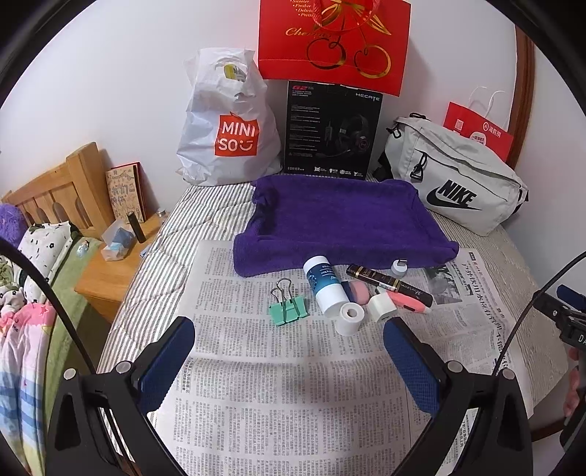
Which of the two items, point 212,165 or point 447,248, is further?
point 212,165

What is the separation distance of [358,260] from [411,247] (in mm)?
88

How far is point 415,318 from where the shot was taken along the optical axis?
0.869ft

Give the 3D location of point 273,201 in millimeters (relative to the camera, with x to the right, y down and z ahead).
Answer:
(-30, -98, 411)

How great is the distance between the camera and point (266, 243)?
30.3cm

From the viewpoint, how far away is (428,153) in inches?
15.61

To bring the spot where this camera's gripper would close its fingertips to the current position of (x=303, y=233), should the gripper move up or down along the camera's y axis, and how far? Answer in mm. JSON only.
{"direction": "up", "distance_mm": 70}

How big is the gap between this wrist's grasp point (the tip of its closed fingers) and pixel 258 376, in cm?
12.4

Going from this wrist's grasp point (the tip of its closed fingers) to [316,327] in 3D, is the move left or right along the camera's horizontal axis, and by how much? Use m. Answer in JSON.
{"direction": "right", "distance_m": 0.033}

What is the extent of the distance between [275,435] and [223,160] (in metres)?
0.467

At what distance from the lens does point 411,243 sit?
367mm

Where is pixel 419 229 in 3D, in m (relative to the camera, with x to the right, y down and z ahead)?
(0.260, -0.050, 0.395)

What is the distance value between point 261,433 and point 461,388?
19.2cm

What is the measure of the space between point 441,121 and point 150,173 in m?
0.933

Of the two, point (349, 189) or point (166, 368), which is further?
point (349, 189)

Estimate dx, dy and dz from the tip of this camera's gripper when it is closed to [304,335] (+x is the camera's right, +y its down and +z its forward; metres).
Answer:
(0.018, 0.058, 0.118)

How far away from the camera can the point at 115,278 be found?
49.1cm

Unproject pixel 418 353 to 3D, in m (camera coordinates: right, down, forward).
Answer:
(0.052, 0.040, 0.074)

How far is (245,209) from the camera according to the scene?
0.424m

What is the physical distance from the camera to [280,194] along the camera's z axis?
44.2 cm

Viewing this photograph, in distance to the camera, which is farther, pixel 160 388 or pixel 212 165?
pixel 212 165

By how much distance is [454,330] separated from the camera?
243 millimetres

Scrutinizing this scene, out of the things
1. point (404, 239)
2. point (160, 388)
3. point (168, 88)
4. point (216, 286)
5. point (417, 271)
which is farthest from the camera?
point (168, 88)

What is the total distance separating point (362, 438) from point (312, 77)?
584 mm

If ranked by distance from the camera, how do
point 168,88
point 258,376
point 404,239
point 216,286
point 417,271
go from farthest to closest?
point 168,88
point 404,239
point 417,271
point 216,286
point 258,376

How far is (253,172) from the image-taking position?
0.473m

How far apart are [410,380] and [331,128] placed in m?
0.501
